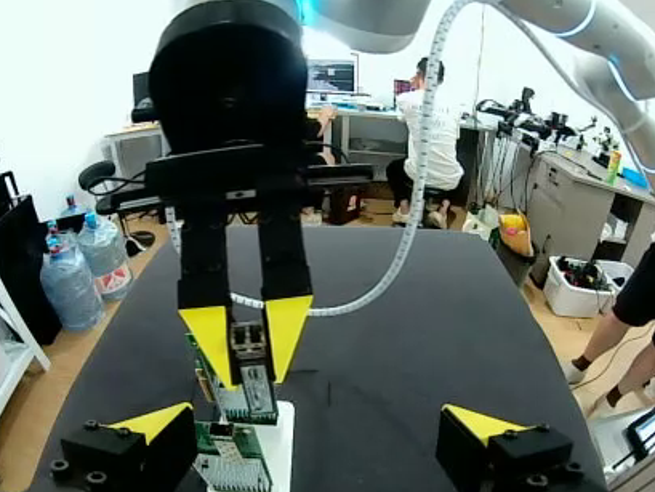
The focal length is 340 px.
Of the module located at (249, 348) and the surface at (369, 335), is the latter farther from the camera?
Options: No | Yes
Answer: Yes
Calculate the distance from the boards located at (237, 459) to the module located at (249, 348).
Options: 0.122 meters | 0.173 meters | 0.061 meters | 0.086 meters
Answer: 0.122 meters
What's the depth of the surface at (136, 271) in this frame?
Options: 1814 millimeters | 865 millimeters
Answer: 1814 millimeters
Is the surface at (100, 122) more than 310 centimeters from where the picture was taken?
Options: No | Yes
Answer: No
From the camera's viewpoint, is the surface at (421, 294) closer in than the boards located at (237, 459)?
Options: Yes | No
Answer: No
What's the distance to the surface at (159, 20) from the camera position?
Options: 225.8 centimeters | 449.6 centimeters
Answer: 225.8 centimeters
